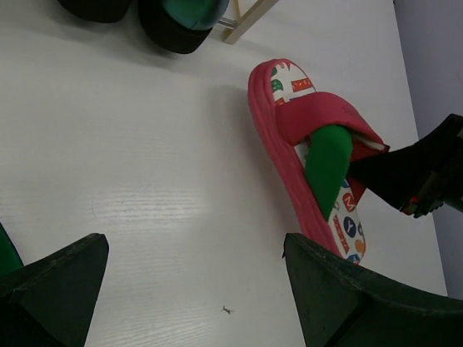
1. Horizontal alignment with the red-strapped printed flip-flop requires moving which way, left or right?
Right.
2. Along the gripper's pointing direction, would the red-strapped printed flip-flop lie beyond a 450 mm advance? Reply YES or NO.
NO.
